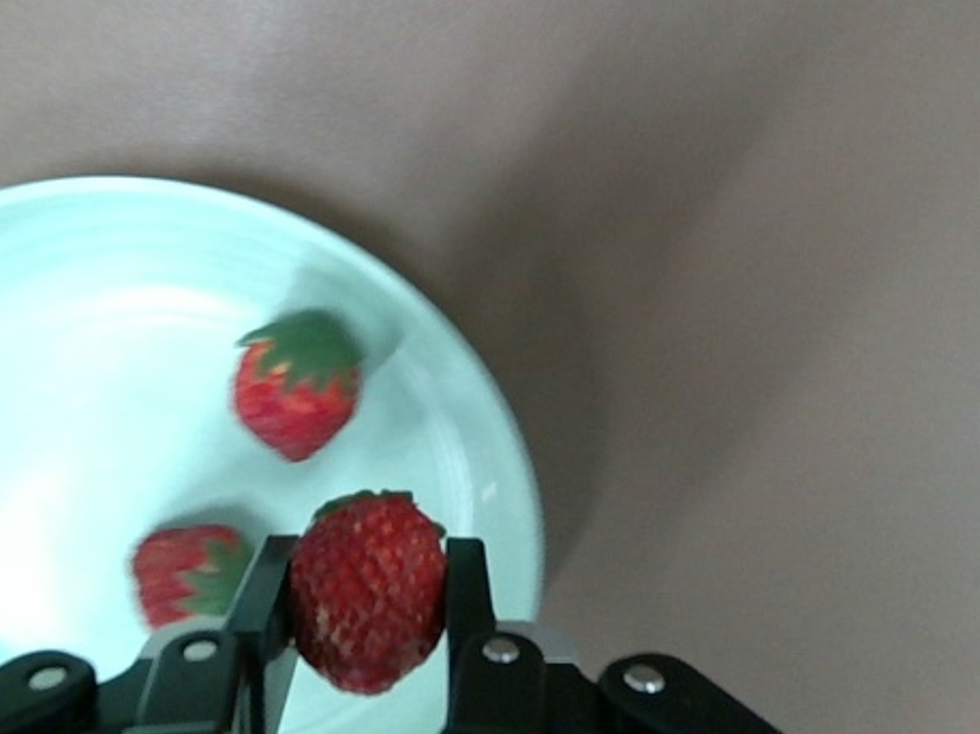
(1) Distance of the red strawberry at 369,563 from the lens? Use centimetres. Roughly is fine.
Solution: 13 centimetres
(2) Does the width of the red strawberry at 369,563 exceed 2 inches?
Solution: nope
